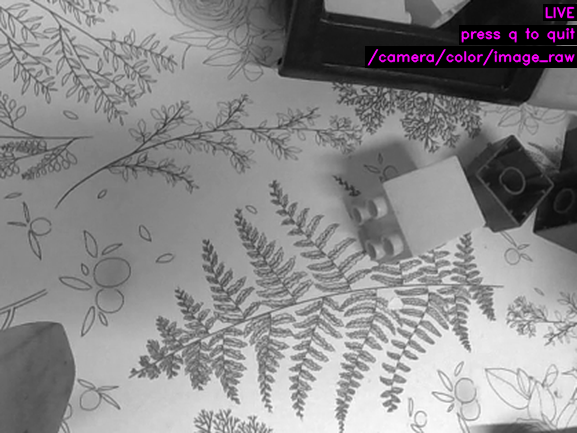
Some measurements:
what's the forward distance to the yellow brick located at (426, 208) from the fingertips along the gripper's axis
11.4 cm
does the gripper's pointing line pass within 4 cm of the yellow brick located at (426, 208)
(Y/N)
N
